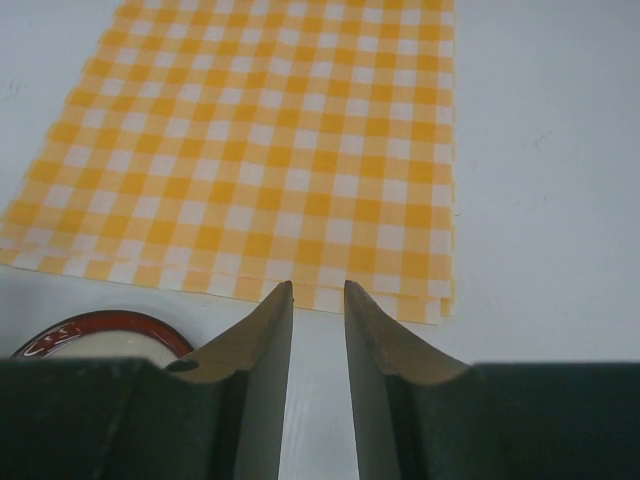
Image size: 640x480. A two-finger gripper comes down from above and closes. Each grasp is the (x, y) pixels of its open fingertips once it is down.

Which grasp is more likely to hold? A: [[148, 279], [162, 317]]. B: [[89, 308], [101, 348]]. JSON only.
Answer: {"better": "B", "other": "finger_hits_object"}

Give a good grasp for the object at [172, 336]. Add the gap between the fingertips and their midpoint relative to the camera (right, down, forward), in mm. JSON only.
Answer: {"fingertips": [[96, 356], [133, 298]], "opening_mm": 58, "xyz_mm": [-187, 74, 352]}

